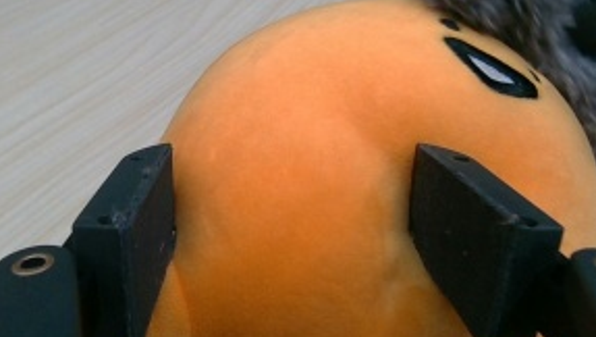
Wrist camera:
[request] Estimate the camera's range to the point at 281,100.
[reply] The distance from the camera to the point at 281,100 is 95 millimeters.
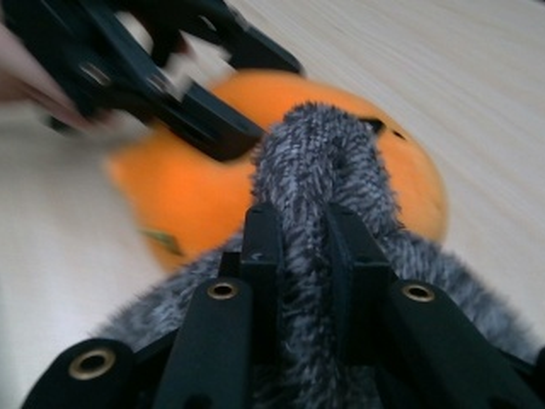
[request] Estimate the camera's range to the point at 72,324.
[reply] The distance from the camera to the point at 72,324 is 181 millimeters.
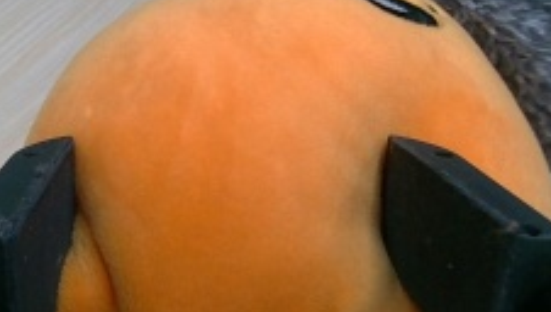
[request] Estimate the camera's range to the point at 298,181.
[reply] The distance from the camera to the point at 298,181 is 86 millimeters.
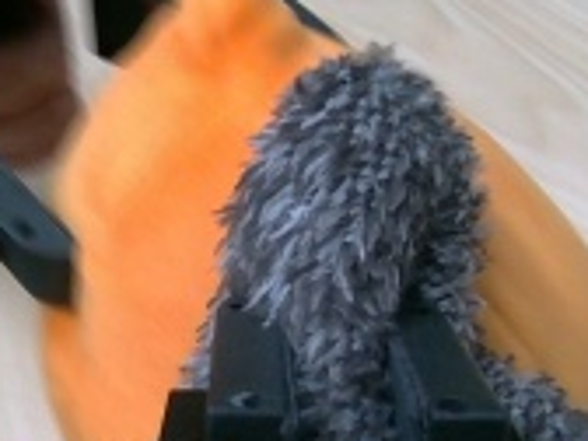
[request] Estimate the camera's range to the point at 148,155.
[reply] The distance from the camera to the point at 148,155 is 123 millimeters.
